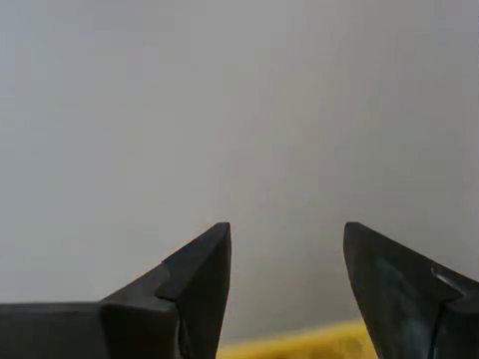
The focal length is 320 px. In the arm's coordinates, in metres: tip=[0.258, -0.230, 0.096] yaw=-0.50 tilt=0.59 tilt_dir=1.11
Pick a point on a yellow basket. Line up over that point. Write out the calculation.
Yellow basket: pixel (337, 342)
Going straight down, the gripper lands at: (278, 250)
Offset right in the picture ≈ 0.027 m
Offset up in the picture ≈ -0.045 m
Picture right, in the arm's axes = (cos(yaw), sin(yaw)) = (cos(-0.50), sin(-0.50)) = (0.878, -0.479)
Picture up, in the arm's axes = (-sin(yaw), cos(yaw)) = (0.479, 0.878)
Move = offset right * picture right + offset up * picture up = 0.027 * (0.878, -0.479) + (-0.045) * (0.479, 0.878) = (0.002, -0.052) m
Goal = tip + move = (0.258, -0.230) + (0.002, -0.052) = (0.260, -0.282) m
Length of the move = sqrt(0.002^2 + (-0.052)^2) = 0.052 m
Lined up before the move (within 0.02 m)? 0.052 >= 0.02, so no
